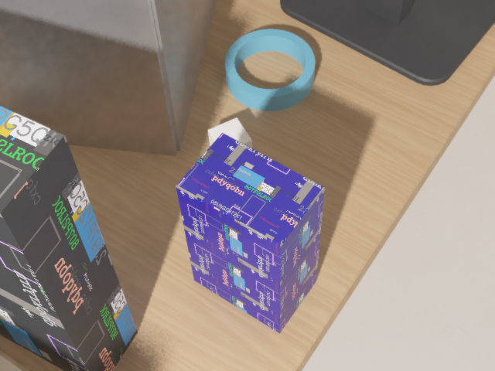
Euclidean the box seen at (251,229)–pixel (172,215) ... 211 millimeters.
camera-to-box seen at (251,229) distance ... 582 millimeters.
pixel (225,129) depth estimate ... 793 millimeters.
pixel (414,118) distance from viewpoint ... 834 millimeters.
pixel (11,43) depth ... 707 millimeters.
pixel (463,219) → pixel (414,118) length ... 889 millimeters.
sensor-to-pixel (472,107) distance ... 866 millimeters.
pixel (172,215)/pixel (463,219) closer to camera ... Pixel (172,215).
